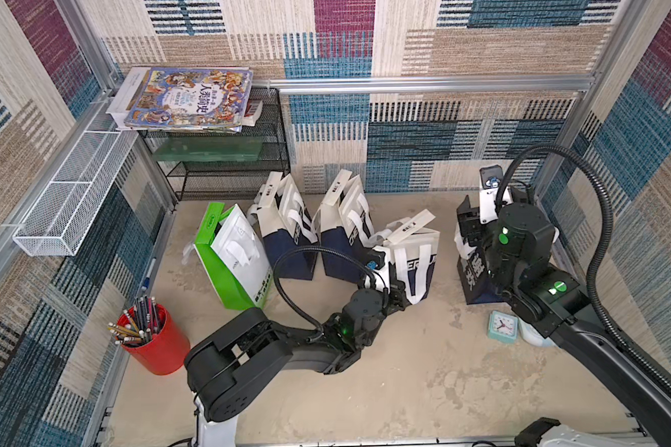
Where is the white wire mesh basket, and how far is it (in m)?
(60, 220), 0.720 m
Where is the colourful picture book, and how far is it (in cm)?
(187, 98), 81.7 cm
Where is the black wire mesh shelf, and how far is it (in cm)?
(194, 180), 121.6 cm
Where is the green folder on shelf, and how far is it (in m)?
(178, 148), 1.002 m
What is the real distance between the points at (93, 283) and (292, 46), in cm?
71.6
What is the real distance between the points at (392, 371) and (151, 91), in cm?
81.3
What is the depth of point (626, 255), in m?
0.902
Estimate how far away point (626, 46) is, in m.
0.881
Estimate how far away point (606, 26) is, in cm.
87.9
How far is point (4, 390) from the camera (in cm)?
65.4
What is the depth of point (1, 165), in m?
0.650
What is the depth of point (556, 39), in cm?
90.0
